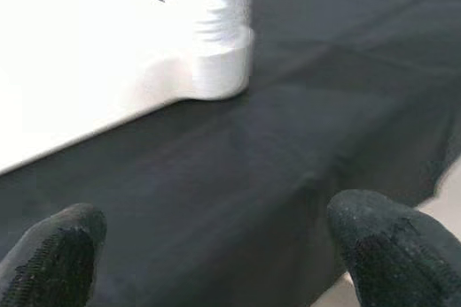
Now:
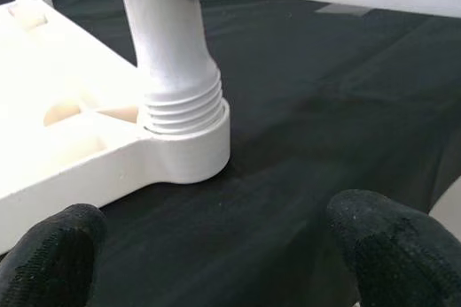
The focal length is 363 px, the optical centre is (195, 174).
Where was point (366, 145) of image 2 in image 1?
[372, 103]
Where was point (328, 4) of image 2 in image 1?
out of view
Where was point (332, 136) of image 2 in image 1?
[340, 92]
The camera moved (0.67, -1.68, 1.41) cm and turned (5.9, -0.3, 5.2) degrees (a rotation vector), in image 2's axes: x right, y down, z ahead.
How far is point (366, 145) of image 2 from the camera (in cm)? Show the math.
Match in image 1: (372, 103)
Lens distortion: small
Without the rotation = (372, 103) rotated by (-5.9, 0.3, -5.2) degrees = (366, 125)
Shift in y = 125 - 145 = -20 px
Pixels from centre = 125 - 174 = -49 px
Depth = (focal length · move down - pixels from centre · move ahead) / shift = (363 · (-1.68) - (-49) · 1.41) / (-20) = (-609.84 - (-69.09)) / (-20) = -540.75 / (-20) = 27.0 cm
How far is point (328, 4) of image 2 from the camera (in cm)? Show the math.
Match in image 1: out of view, so can't triangulate
Estimated depth ≈ 51.0 cm
